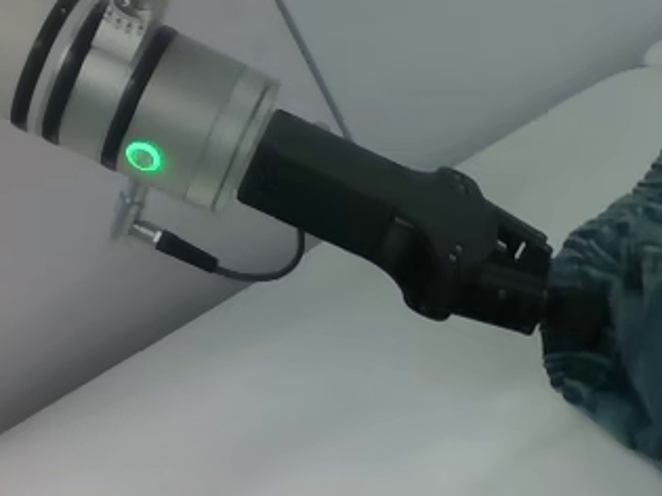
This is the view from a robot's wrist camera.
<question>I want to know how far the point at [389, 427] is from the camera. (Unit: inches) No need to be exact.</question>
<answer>About 24 inches from the camera.</answer>
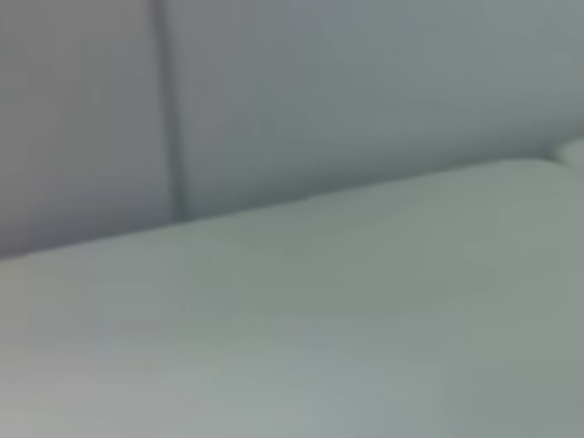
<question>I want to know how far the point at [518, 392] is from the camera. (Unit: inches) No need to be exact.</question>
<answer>About 19 inches from the camera.</answer>
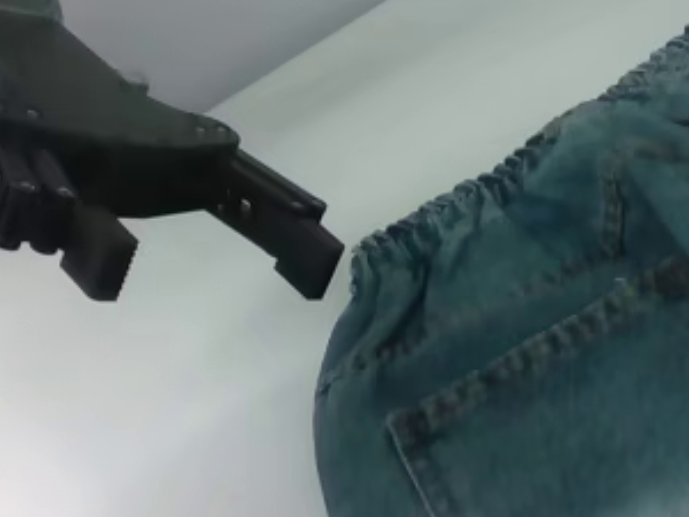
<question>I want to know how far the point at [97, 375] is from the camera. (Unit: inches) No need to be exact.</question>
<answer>About 26 inches from the camera.</answer>
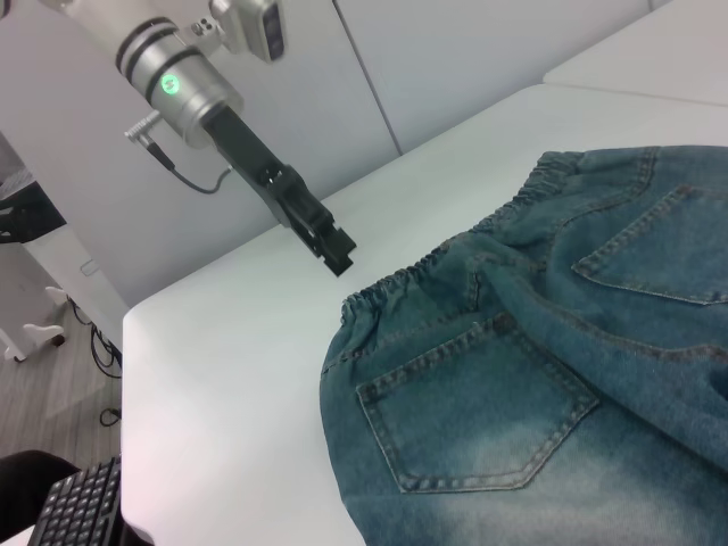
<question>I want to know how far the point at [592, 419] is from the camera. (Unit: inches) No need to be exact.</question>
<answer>About 15 inches from the camera.</answer>
